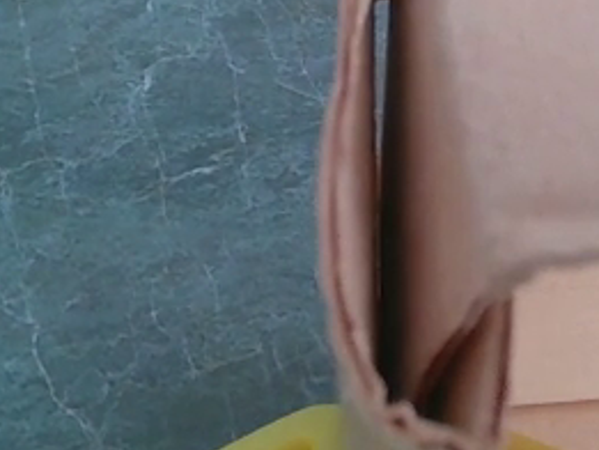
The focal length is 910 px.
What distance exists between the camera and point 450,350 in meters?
0.063

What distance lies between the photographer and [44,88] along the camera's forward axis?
0.534 ft

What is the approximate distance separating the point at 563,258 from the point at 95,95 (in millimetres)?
124

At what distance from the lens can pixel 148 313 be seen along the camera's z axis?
0.526 ft

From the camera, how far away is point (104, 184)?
162 mm

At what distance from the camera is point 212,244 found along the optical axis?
0.545ft

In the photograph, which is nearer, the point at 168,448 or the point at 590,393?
the point at 590,393

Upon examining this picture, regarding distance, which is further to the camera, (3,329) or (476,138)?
(3,329)

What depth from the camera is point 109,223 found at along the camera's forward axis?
0.529 feet

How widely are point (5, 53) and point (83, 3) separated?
17 mm

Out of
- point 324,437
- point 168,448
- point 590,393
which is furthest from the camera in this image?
point 168,448

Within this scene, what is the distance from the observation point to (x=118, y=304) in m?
0.159

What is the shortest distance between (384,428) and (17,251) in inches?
4.54

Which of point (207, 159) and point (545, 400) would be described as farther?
point (207, 159)

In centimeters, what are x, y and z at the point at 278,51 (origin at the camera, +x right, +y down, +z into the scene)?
(-0.4, -3.4, 17.8)

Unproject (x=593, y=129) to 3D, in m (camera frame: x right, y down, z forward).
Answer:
(0.020, -0.006, 0.060)

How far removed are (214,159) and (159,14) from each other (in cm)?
3.0

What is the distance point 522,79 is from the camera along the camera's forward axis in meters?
0.062

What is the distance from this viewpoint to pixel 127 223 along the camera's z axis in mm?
162

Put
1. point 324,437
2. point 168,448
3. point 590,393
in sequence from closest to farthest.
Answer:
point 324,437, point 590,393, point 168,448

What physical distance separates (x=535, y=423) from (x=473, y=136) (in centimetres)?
8.5

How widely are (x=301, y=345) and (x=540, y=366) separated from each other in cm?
5.3

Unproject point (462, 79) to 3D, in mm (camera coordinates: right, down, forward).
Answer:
(12, -10, 63)
